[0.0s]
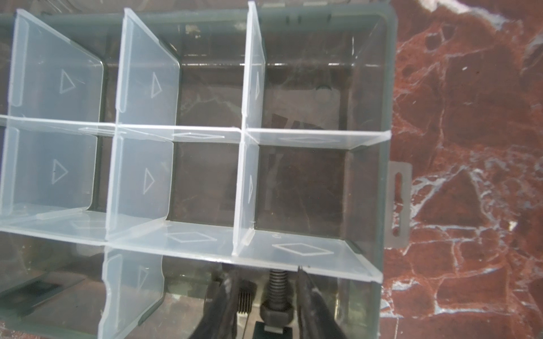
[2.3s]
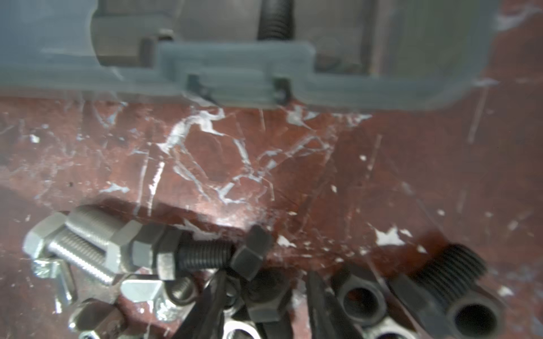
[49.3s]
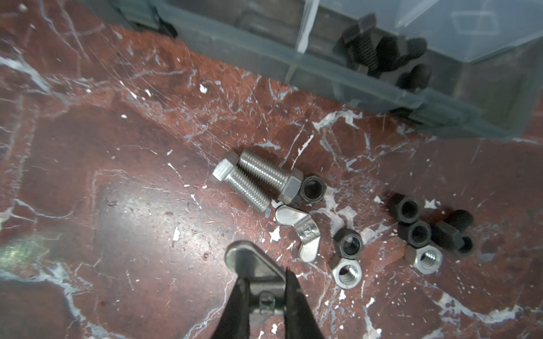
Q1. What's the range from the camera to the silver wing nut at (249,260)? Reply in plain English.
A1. 8.1 centimeters from the camera.

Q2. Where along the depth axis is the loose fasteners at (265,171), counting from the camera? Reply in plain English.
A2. The camera is 14.5 centimeters from the loose fasteners at (265,171).

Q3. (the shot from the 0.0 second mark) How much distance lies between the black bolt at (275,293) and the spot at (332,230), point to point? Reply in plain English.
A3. Best guess: 5.9 centimeters.

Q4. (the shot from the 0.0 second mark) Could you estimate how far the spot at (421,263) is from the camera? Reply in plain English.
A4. Depth: 13.9 centimeters.

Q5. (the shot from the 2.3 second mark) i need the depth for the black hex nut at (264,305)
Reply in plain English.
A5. Approximately 8.4 centimeters.

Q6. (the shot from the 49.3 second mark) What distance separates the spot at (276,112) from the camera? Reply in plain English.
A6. Roughly 15.7 centimeters.

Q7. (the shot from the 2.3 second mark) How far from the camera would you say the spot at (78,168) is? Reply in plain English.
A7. It's 12.2 centimeters away.

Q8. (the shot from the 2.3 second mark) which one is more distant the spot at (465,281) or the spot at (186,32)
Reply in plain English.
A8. The spot at (186,32) is farther.

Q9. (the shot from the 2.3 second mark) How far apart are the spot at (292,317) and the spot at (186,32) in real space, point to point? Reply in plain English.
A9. It comes to 15.1 centimeters.

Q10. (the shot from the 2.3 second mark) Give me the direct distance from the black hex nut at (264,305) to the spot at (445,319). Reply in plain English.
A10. Approximately 6.9 centimeters.

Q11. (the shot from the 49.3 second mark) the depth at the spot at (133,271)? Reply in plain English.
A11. 16.0 centimeters.

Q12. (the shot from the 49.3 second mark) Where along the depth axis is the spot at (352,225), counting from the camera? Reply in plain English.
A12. Looks like 16.9 centimeters.

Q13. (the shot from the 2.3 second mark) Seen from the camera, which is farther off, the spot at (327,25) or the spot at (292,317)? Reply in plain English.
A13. The spot at (292,317) lies farther out.

